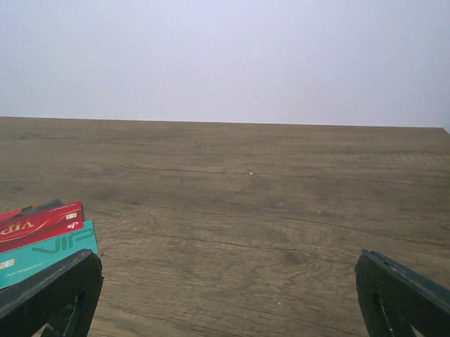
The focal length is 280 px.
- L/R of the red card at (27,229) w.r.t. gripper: left
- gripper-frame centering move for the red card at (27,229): 21 cm left; 11 cm down
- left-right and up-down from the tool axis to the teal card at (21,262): 19 cm left; 11 cm down
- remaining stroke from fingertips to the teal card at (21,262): 12 cm
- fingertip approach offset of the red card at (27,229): 16 cm
